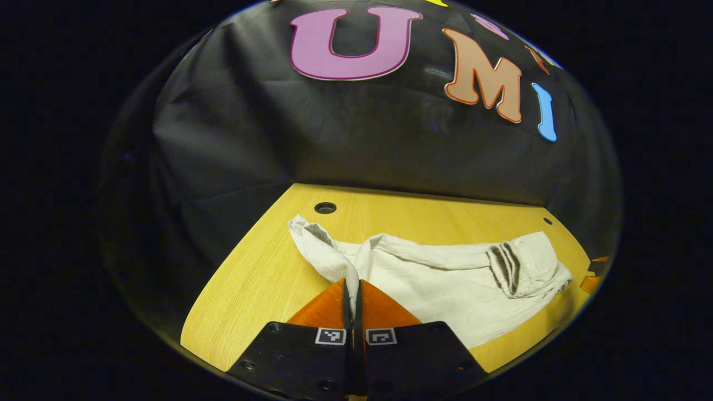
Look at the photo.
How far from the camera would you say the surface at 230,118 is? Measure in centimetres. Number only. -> 32.0
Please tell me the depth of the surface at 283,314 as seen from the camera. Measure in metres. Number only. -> 0.171
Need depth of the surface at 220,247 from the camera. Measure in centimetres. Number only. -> 52.9
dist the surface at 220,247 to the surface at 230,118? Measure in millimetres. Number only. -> 528
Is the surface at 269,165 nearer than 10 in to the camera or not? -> no
